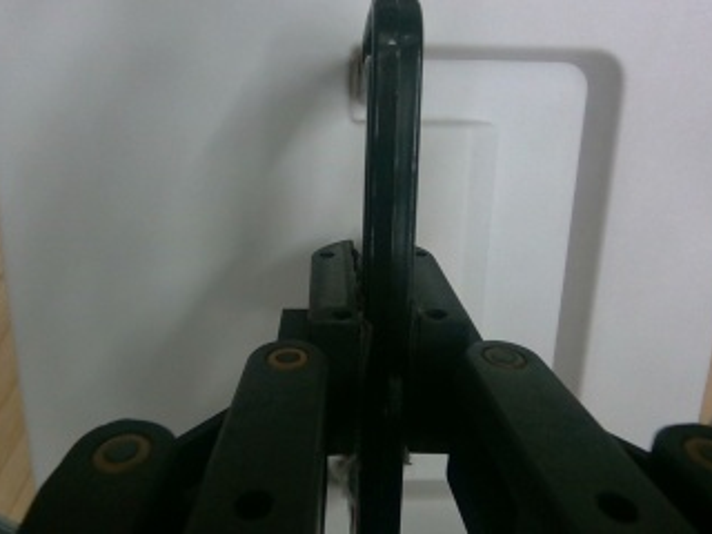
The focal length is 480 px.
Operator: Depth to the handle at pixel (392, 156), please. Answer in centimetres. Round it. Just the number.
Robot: 8
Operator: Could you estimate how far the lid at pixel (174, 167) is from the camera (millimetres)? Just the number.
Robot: 156
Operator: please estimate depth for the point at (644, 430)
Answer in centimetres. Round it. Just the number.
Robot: 20
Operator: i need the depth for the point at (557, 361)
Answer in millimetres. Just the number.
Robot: 190
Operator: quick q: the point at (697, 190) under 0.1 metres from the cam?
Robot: no
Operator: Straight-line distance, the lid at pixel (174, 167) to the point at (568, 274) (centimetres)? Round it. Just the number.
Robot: 15
